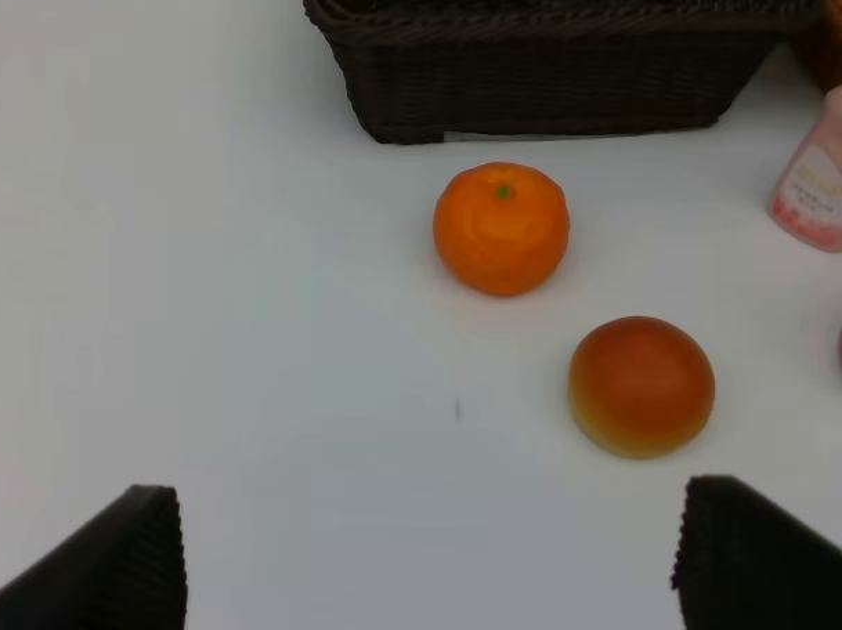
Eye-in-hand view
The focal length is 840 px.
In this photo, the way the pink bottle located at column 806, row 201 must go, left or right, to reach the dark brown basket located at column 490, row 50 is left.
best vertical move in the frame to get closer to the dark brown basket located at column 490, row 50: up
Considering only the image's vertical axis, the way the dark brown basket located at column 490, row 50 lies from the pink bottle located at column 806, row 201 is up.
